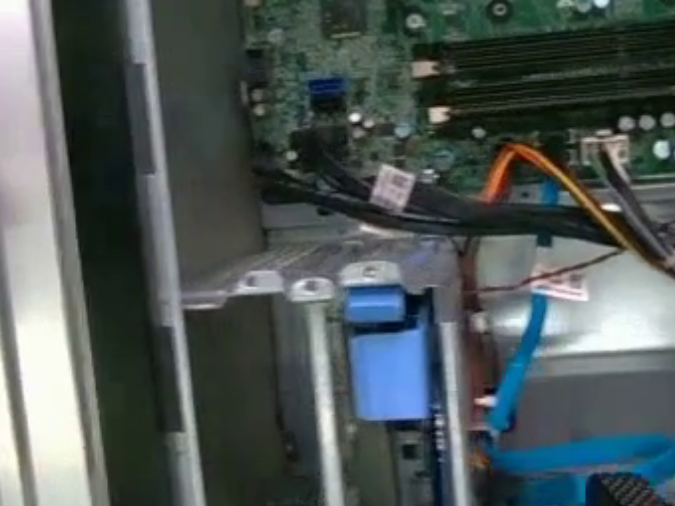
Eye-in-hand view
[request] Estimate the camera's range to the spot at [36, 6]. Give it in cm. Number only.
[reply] 41.5
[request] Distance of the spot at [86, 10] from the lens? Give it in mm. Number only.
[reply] 222
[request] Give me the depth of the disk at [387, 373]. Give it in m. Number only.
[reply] 0.236
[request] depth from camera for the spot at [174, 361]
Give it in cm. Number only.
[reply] 23.9
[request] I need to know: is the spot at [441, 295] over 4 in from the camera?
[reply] yes
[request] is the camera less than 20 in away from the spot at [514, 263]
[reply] yes
